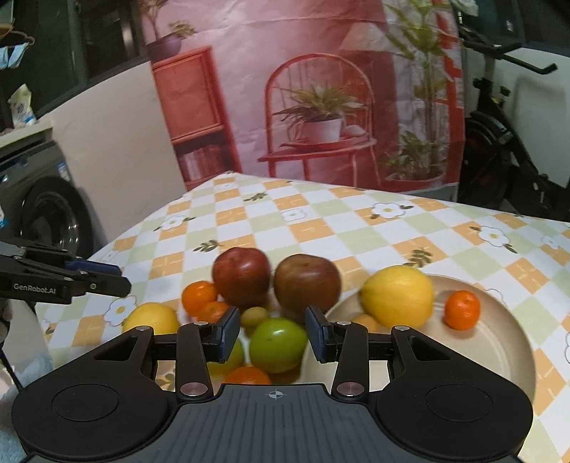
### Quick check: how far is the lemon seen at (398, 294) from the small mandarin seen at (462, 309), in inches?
~2.6 inches.

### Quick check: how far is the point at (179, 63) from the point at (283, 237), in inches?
~28.6 inches.

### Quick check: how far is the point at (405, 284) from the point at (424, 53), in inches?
~43.6 inches.

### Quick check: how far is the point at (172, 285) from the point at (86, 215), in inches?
~43.0 inches.

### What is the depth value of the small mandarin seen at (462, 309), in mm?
~182 millimetres.

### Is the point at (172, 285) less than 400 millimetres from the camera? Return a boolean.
True

